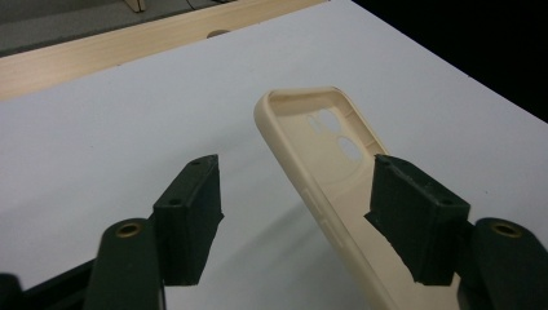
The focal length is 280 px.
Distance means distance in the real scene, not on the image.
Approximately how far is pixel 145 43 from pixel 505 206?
461mm

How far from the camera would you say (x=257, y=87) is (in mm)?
325

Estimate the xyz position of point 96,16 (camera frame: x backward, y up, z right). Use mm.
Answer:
(-1430, 716, -913)

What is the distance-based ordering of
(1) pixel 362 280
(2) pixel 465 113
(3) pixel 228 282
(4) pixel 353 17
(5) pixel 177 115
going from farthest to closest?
1. (4) pixel 353 17
2. (2) pixel 465 113
3. (5) pixel 177 115
4. (3) pixel 228 282
5. (1) pixel 362 280

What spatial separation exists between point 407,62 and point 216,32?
0.281 metres

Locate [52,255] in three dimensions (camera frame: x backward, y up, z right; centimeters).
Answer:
(-19.3, -6.9, -15.3)

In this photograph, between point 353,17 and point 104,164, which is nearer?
point 104,164

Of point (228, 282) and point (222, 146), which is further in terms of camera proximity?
point (222, 146)

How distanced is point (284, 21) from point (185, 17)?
15.0 centimetres

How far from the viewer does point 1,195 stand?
8.28 inches

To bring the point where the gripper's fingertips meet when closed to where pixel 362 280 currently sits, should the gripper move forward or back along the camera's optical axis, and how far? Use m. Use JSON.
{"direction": "back", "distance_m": 0.020}

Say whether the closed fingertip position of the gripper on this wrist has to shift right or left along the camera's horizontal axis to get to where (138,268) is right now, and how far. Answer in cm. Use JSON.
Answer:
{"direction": "left", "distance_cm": 3.5}

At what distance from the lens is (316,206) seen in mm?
119

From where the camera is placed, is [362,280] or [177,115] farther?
[177,115]

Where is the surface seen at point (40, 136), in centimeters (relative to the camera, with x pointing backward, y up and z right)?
(-24.4, 1.7, -20.5)

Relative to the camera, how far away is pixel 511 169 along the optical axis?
30.9 cm

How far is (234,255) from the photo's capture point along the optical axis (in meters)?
0.212

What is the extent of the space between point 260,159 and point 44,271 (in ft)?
0.586

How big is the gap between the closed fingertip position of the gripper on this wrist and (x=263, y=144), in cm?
16.8

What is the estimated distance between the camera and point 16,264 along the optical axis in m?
0.186

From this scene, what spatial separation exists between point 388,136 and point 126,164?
26.7 centimetres

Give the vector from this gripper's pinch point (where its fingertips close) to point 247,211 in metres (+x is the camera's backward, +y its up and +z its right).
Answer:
(-0.121, -0.039, -0.032)

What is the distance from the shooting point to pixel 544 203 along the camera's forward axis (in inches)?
11.47

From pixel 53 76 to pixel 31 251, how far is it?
8.36 inches

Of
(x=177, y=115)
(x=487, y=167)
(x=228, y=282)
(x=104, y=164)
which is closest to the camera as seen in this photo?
(x=228, y=282)

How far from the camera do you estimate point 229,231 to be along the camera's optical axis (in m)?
0.222

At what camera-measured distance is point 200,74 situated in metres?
0.323
